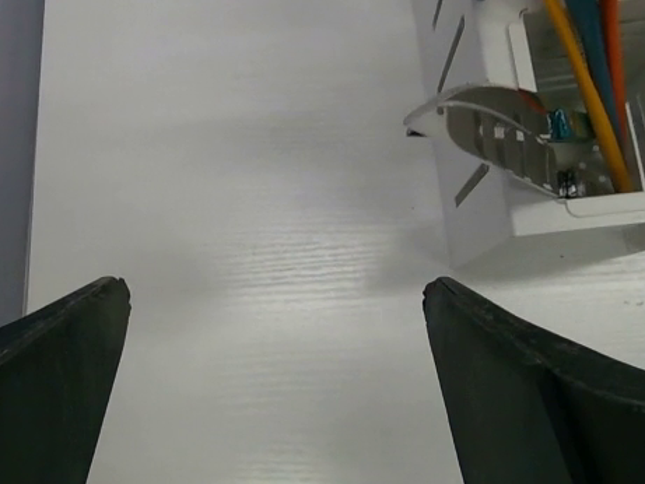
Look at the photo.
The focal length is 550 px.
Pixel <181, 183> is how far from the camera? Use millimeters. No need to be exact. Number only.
337
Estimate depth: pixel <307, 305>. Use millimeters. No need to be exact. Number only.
323
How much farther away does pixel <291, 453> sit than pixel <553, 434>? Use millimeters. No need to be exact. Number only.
233
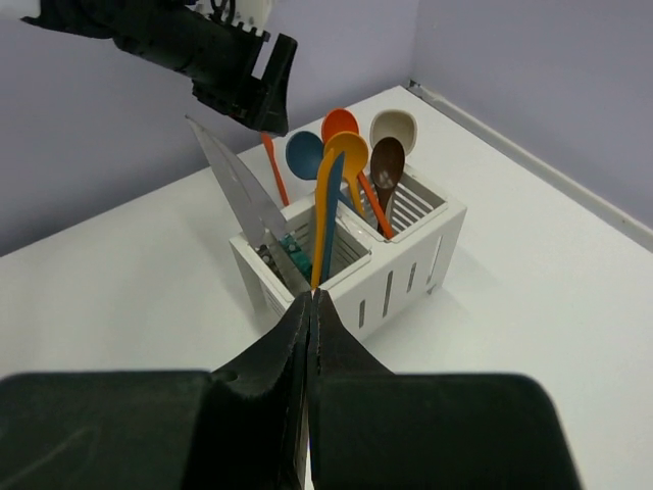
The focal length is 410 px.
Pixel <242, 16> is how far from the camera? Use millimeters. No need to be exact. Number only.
392
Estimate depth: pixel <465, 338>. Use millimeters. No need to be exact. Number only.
422
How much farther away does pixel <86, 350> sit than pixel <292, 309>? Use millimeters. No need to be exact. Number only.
305
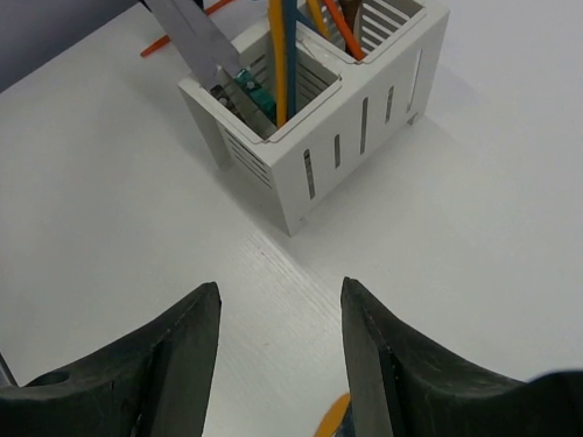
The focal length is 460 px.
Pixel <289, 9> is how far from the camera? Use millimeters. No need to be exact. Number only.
338
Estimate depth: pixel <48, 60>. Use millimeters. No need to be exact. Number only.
581
